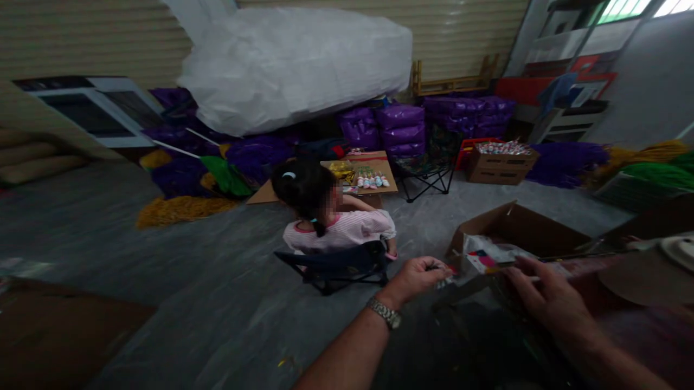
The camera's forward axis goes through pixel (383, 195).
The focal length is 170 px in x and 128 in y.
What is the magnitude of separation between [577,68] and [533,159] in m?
0.95

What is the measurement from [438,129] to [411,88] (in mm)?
1727

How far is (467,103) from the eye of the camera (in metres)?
1.59

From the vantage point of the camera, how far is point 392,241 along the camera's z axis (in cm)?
87.6

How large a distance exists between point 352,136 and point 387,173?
0.84m

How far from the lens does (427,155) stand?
56.70 inches

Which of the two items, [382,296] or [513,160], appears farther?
[513,160]

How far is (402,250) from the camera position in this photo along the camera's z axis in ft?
3.34

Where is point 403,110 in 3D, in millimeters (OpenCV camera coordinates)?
(160, -906, 1394)

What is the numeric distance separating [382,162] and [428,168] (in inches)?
17.45

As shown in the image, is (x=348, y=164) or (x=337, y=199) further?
(x=348, y=164)

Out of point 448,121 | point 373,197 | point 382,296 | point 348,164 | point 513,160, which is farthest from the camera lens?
point 448,121

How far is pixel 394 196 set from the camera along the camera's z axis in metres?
1.52

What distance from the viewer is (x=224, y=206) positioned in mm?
1536

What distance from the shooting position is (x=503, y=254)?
0.60 m

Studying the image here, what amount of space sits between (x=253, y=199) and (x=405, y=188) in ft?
3.36

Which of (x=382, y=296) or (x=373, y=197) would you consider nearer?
(x=382, y=296)

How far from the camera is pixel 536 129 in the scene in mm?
1698

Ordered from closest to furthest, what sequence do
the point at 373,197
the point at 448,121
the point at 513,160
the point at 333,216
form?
the point at 333,216 < the point at 373,197 < the point at 513,160 < the point at 448,121

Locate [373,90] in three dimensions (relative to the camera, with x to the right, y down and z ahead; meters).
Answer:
(-0.081, -1.179, 1.470)

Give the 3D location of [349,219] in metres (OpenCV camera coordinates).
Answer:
(-0.102, 0.098, 0.528)

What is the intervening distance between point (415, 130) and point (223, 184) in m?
1.59

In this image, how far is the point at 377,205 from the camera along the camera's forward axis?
2.986 feet
